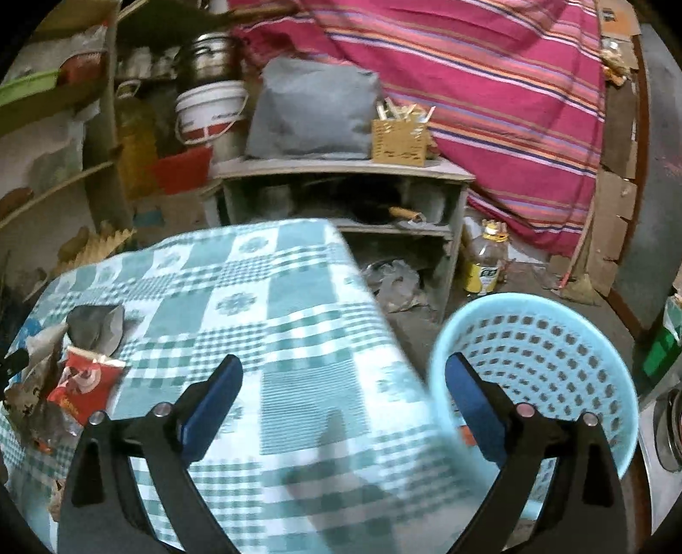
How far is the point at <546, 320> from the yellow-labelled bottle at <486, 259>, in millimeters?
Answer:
782 mm
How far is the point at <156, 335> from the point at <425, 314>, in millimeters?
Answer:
910 mm
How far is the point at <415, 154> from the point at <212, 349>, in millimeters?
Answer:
677 mm
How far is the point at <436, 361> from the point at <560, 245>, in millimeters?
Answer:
1463 mm
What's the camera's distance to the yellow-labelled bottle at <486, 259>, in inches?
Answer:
37.3 in
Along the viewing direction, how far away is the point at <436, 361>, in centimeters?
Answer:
18.9 cm
